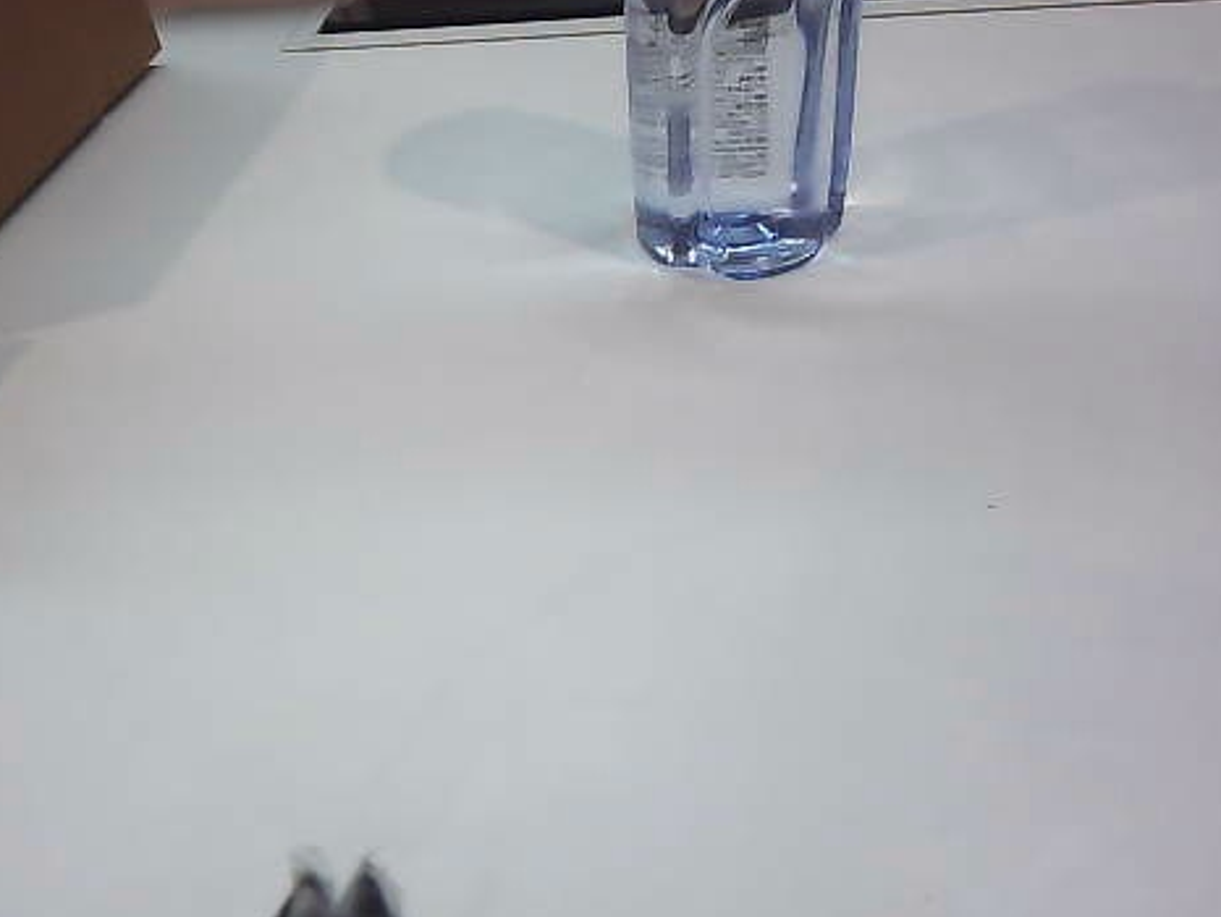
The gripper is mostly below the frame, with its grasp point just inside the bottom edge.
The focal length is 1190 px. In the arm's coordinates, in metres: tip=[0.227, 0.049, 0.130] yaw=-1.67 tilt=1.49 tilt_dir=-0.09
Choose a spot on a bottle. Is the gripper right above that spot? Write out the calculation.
Bottle: pixel (737, 35)
Where the gripper would land: below the image
Error right in the image: about 0.072 m
Error up in the image: about 0.252 m
Image right, in the arm's axes = (cos(yaw), sin(yaw)) = (cos(-1.67), sin(-1.67)) = (-0.099, -0.995)
Image up, in the arm's axes = (-sin(yaw), cos(yaw)) = (0.995, -0.099)
Move = error right * image right + error up * image up = 0.072 * (-0.099, -0.995) + 0.252 * (0.995, -0.099) = (0.244, -0.097) m
Goal = tip + move = (0.227, 0.049) + (0.244, -0.097) = (0.471, -0.048) m
Length of the move = sqrt(0.244^2 + (-0.097)^2) = 0.263 m
Lined up (within 0.02 m)? 0.263 >= 0.02, so no
